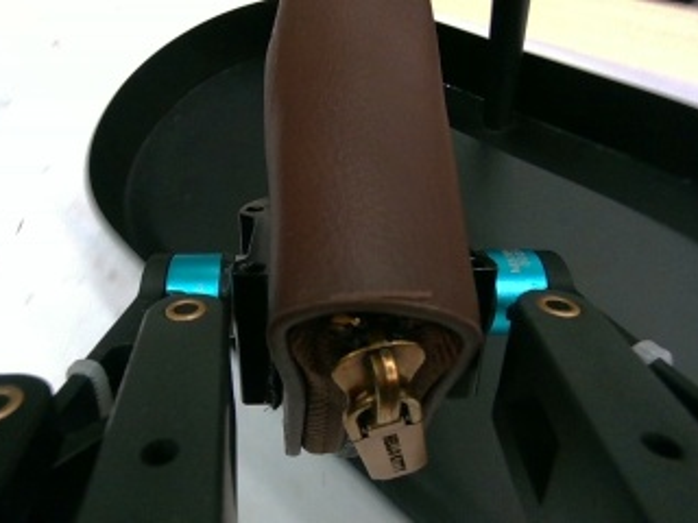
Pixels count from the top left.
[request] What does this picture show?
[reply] A robot gripper with black fingers and shiny blue joints holds a brown leather-like case with a zipper over a black tray on a white surface.
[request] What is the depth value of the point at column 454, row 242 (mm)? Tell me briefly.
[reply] 78 millimeters from the camera.
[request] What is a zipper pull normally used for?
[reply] It is used to slide a zipper open or closed.
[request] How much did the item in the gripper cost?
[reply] Can't tell from the photo.
